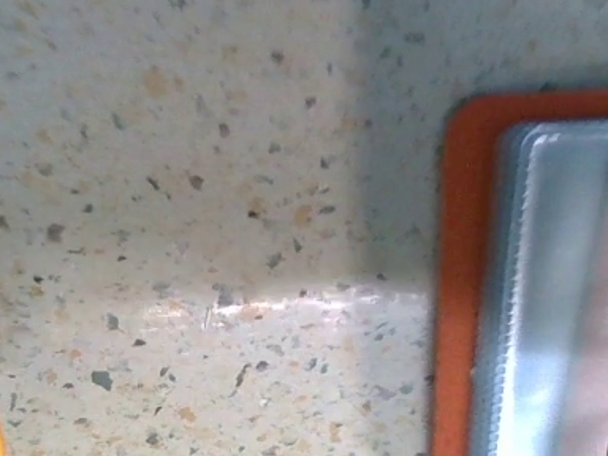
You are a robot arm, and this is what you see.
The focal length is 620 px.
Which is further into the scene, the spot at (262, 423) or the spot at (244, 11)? spot at (262, 423)
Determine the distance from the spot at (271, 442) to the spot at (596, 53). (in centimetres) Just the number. 9.1
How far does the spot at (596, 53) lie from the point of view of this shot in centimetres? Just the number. 9.9
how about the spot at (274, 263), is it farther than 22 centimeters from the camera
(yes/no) no
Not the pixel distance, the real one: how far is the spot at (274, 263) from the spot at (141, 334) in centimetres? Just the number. 2.7
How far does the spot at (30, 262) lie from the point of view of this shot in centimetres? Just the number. 10.0
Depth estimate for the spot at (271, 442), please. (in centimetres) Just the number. 12.0
